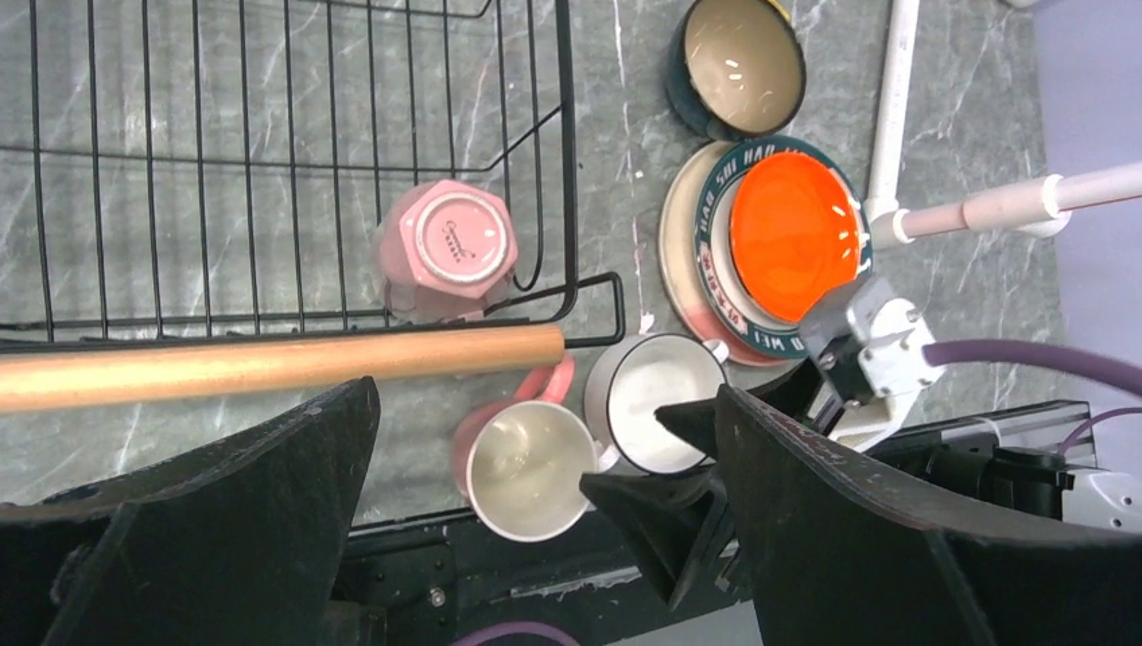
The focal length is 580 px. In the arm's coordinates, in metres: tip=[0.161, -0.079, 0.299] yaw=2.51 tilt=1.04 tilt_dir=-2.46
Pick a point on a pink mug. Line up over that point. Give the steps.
Pink mug: at (525, 447)
Going straight down, the gripper lands at: (398, 387)
Gap right in the image ≈ 0.087 m
Gap up in the image ≈ -0.042 m
Image right, in the arm's axes = (cos(yaw), sin(yaw)) = (cos(2.51), sin(2.51)) = (-0.807, 0.590)
Image up, in the arm's axes = (-sin(yaw), cos(yaw)) = (-0.590, -0.807)
Move = gap right × image right + gap up × image up = 0.087 × (-0.807, 0.590) + (-0.042) × (-0.590, -0.807) = (-0.045, 0.085) m
Target = tip + move = (0.161, -0.079) + (-0.045, 0.085) = (0.116, 0.006) m
Distance to move = √((-0.045)² + 0.085²) = 0.096 m
Already lined up (within 0.02 m)? 0.096 ≥ 0.02, so no
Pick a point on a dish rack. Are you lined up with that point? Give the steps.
Dish rack: at (224, 127)
Going straight down, the gripper lands at: (398, 387)
Gap right in the image ≈ -0.120 m
Gap up in the image ≈ 0.170 m
Image right, in the arm's axes = (cos(yaw), sin(yaw)) = (cos(2.51), sin(2.51)) = (-0.807, 0.590)
Image up, in the arm's axes = (-sin(yaw), cos(yaw)) = (-0.590, -0.807)
Move = gap right × image right + gap up × image up = -0.120 × (-0.807, 0.590) + 0.170 × (-0.590, -0.807) = (-0.003, -0.208) m
Target = tip + move = (0.161, -0.079) + (-0.003, -0.208) = (0.158, -0.287) m
Distance to move = √((-0.003)² + (-0.208)²) = 0.208 m
Lined up (within 0.02 m)? 0.208 ≥ 0.02, so no
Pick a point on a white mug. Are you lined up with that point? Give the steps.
White mug: at (656, 370)
Going straight down, the gripper lands at: (398, 387)
Gap right in the image ≈ 0.193 m
Gap up in the image ≈ 0.015 m
Image right, in the arm's axes = (cos(yaw), sin(yaw)) = (cos(2.51), sin(2.51)) = (-0.807, 0.590)
Image up, in the arm's axes = (-sin(yaw), cos(yaw)) = (-0.590, -0.807)
Move = gap right × image right + gap up × image up = 0.193 × (-0.807, 0.590) + 0.015 × (-0.590, -0.807) = (-0.165, 0.102) m
Target = tip + move = (0.161, -0.079) + (-0.165, 0.102) = (-0.004, 0.023) m
Distance to move = √((-0.165)² + 0.102²) = 0.194 m
Lined up (within 0.02 m)? 0.194 ≥ 0.02, so no
